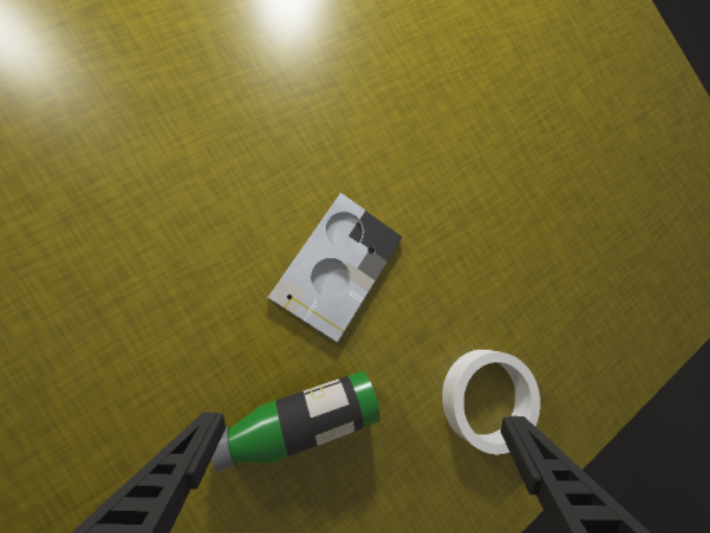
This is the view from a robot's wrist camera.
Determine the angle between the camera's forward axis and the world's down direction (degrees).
15 deg.
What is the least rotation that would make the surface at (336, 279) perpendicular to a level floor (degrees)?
90 deg.
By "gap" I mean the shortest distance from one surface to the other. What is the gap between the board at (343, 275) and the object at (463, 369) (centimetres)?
11.7cm.
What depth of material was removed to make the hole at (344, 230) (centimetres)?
0.5cm.
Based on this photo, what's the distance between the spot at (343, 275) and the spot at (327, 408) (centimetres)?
12.2cm.
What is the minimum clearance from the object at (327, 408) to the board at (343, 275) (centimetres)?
3.1cm.
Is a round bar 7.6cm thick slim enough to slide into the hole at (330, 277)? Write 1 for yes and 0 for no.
0
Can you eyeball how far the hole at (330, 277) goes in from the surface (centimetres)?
0.8cm.
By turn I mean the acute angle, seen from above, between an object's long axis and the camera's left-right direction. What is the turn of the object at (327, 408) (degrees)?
16 deg.
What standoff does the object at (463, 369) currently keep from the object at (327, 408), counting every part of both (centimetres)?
7.6cm.
